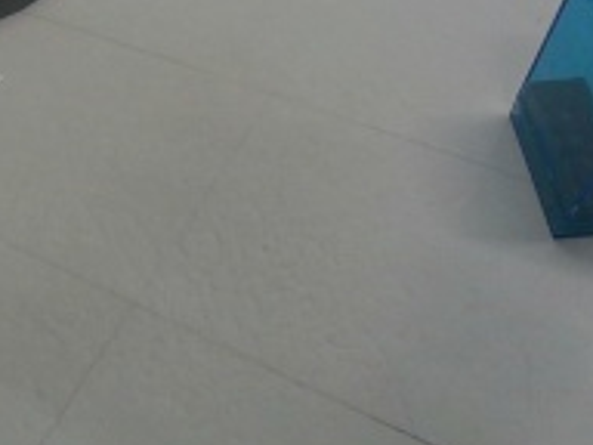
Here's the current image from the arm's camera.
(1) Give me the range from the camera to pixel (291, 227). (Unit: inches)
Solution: 8.2 in
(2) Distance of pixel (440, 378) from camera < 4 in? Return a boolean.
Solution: false
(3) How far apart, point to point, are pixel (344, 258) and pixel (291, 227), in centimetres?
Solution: 1.9 cm
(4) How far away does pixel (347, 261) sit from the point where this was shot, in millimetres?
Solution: 201 mm
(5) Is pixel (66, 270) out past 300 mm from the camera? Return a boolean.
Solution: false
